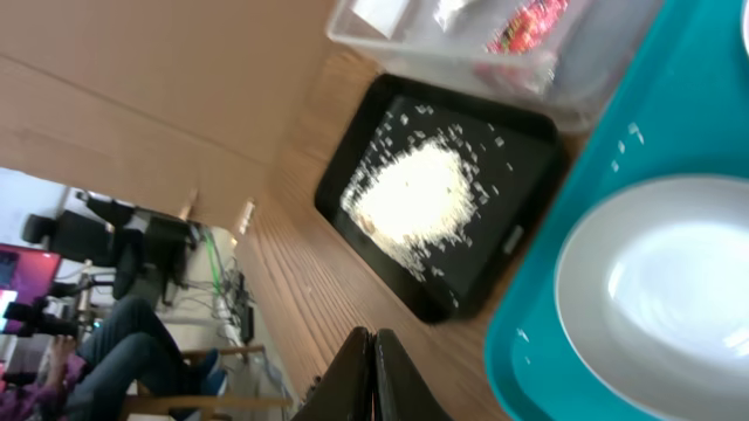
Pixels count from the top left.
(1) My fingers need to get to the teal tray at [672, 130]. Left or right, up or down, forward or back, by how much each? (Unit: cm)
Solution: It's 19.7 centimeters to the right, 1.5 centimeters up and 17.7 centimeters forward.
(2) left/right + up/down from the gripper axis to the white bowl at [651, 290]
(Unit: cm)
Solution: The in-plane displacement from the gripper axis to the white bowl at [651, 290] amounts to 16.9 centimeters to the right and 6.9 centimeters down.
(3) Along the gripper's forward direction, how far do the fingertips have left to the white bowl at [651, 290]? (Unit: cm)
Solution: About 11.7 centimeters.
